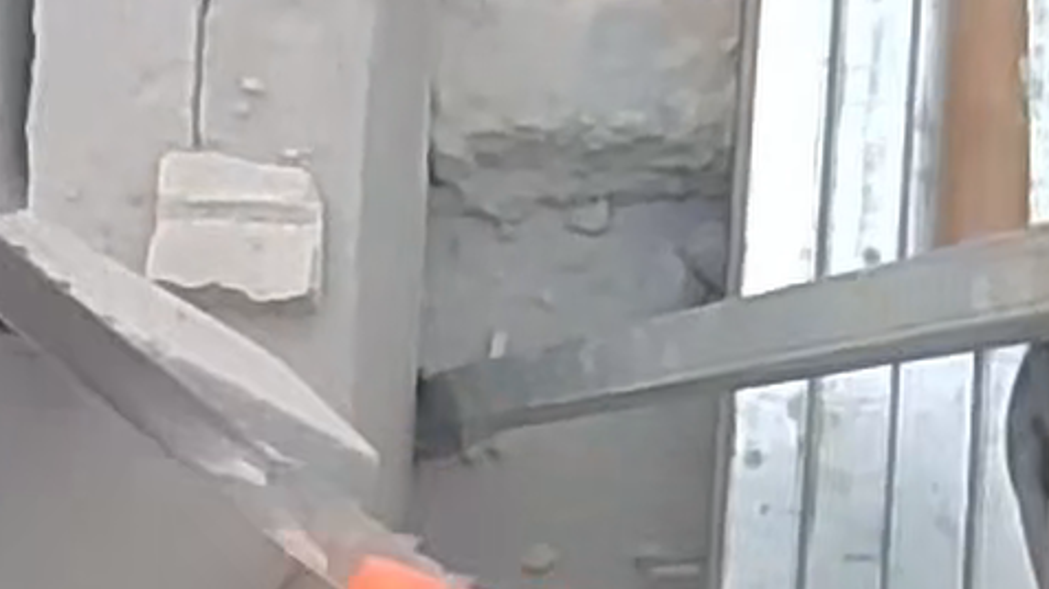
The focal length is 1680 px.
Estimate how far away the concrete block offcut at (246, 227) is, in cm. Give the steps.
Edge pixels: (151, 228), (324, 227)
Real size ~ 7.3 cm
Size in the image = sqrt((324 - 151)**2 + (228 - 227)**2) = 173 px
Depth = focal length * real size / size in the image = 1680 * 7.3 / 173 = 70.9 cm
